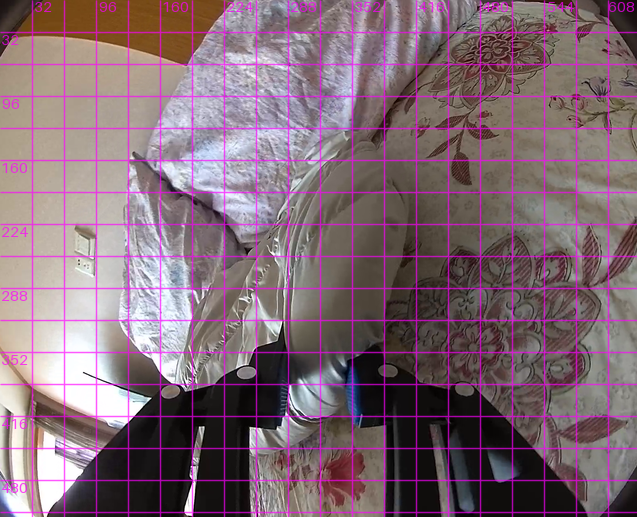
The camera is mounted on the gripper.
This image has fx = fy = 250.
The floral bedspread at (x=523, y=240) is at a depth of 5 in.
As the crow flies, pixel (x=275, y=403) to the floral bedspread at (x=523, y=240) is 6 in.
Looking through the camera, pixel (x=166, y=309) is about 21 in away.
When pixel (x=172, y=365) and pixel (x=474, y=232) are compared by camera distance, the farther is pixel (x=172, y=365).
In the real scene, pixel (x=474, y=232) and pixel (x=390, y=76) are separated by 9 in, point to point.
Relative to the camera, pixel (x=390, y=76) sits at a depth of 10 in.
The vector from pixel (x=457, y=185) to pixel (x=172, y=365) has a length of 31 in.
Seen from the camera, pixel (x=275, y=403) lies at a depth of 3 in.
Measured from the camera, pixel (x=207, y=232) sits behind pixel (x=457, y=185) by 10 in.
